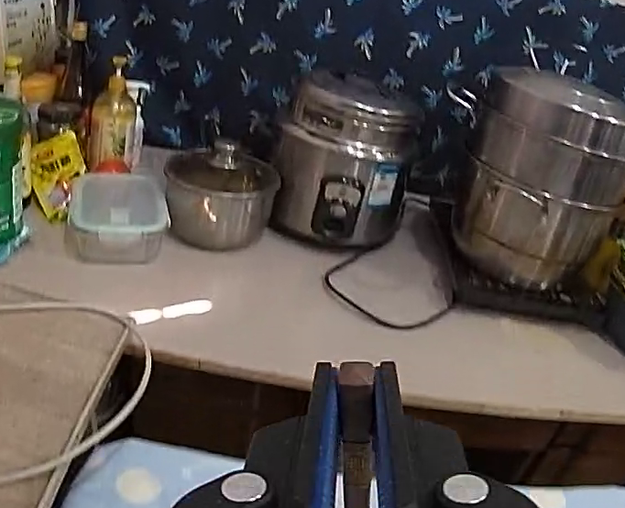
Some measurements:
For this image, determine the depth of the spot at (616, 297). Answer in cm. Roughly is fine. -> 84 cm
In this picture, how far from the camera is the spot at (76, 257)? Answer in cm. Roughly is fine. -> 78 cm
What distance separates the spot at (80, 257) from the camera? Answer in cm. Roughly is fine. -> 78 cm
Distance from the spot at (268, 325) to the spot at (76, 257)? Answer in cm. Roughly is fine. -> 30 cm
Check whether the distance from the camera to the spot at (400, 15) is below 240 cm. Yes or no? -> Yes
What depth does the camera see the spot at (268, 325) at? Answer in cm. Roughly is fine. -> 74 cm
